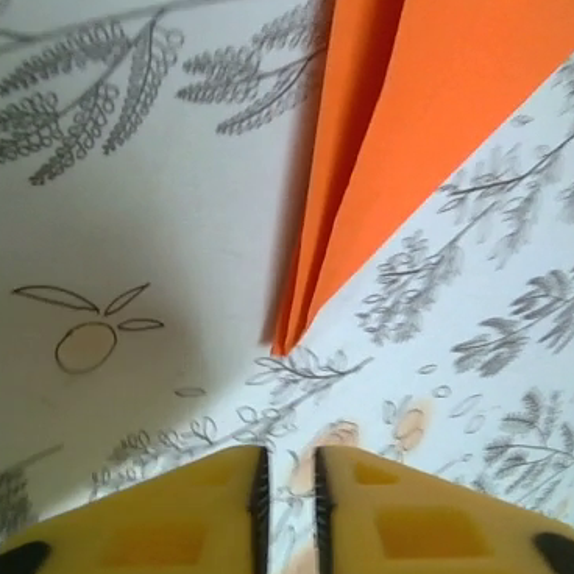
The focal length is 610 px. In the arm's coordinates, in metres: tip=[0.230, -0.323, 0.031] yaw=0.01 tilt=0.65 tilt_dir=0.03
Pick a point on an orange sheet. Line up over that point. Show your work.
Orange sheet: pixel (465, 2)
Going straight down, the gripper lands at: (230, 411)
Error right in the picture ≈ 0.049 m
Error up in the picture ≈ 0.065 m
Picture right, in the arm's axes = (cos(yaw), sin(yaw)) = (cos(0.01), sin(0.01)) = (1.000, 0.010)
Picture up, in the arm's axes = (-sin(yaw), cos(yaw)) = (-0.010, 1.000)
Move = error right × picture right + error up × picture up = 0.049 × (1.000, 0.010) + 0.065 × (-0.010, 1.000) = (0.048, 0.065) m
New position = tip + move = (0.230, -0.323) + (0.048, 0.065) = (0.278, -0.258) m
Distance to move = √(0.048² + 0.065²) = 0.081 m
Lined up already (within 0.02 m)? 0.081 ≥ 0.02, so no
